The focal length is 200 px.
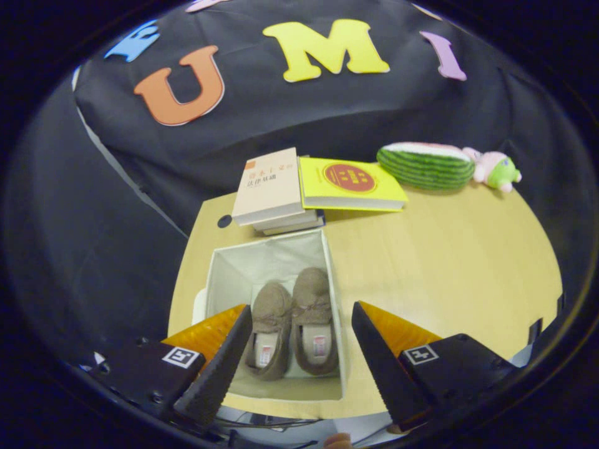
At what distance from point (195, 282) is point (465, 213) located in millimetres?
786

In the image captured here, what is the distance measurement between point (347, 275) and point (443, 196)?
15.85 inches

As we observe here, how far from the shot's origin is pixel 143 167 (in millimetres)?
650

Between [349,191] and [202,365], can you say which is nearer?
[202,365]

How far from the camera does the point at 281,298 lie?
14.68 inches

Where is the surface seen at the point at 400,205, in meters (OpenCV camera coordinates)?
(0.257, -0.058, 0.478)

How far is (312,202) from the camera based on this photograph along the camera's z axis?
0.45 meters

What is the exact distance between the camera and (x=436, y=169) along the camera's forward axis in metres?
0.43

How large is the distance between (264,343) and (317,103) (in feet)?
2.51

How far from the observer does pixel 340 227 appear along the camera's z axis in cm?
50.3

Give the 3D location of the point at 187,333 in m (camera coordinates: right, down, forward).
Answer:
(-0.067, 0.074, 0.092)

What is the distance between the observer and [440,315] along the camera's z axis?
0.926 ft

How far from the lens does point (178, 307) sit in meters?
0.45

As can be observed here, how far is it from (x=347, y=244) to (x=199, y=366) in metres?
0.43

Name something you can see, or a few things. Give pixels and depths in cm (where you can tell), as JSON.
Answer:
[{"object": "wooden table", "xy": [455, 262], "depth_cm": 34.6}, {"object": "open storage box", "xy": [334, 274]}, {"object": "yellow book", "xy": [352, 184], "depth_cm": 48.3}, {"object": "watermelon plush", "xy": [424, 165], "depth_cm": 43.7}]

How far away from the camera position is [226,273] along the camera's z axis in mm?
341

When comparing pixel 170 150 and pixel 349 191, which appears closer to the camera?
pixel 349 191

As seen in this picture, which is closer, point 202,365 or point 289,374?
point 202,365
